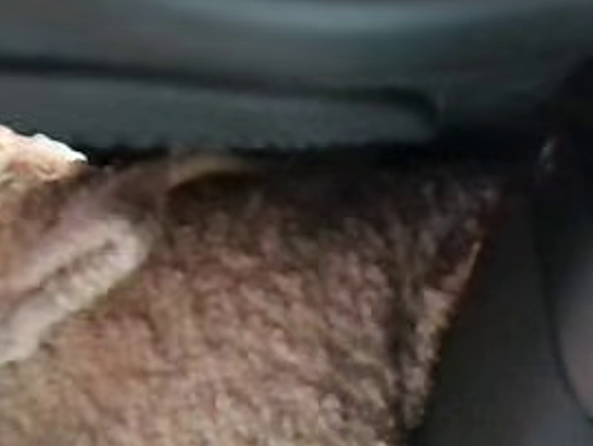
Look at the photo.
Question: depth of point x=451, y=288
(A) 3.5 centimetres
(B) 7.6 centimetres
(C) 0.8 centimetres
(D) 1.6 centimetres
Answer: (B) 7.6 centimetres

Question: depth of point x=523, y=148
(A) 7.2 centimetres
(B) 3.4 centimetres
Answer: (A) 7.2 centimetres

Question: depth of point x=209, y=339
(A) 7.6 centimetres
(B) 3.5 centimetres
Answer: (A) 7.6 centimetres

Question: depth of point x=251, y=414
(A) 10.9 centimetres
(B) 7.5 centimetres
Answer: (B) 7.5 centimetres

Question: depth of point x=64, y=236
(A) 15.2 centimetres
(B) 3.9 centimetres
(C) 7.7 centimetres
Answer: (C) 7.7 centimetres

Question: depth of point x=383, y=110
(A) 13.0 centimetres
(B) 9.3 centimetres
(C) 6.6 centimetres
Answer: (C) 6.6 centimetres

